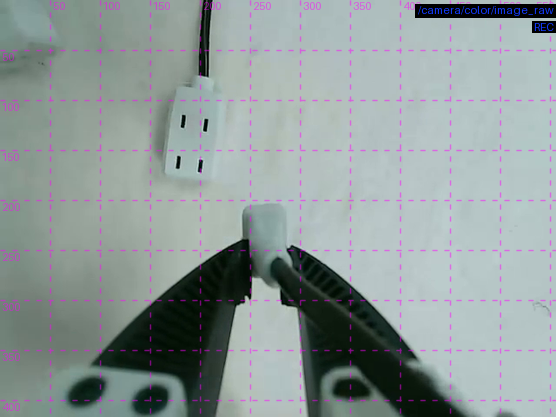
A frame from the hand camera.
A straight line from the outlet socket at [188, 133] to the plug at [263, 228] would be 11.3 centimetres long.
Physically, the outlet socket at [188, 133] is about 5.9 centimetres in length.
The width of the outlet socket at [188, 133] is 2.9 centimetres.
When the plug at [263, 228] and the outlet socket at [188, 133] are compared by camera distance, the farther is the outlet socket.
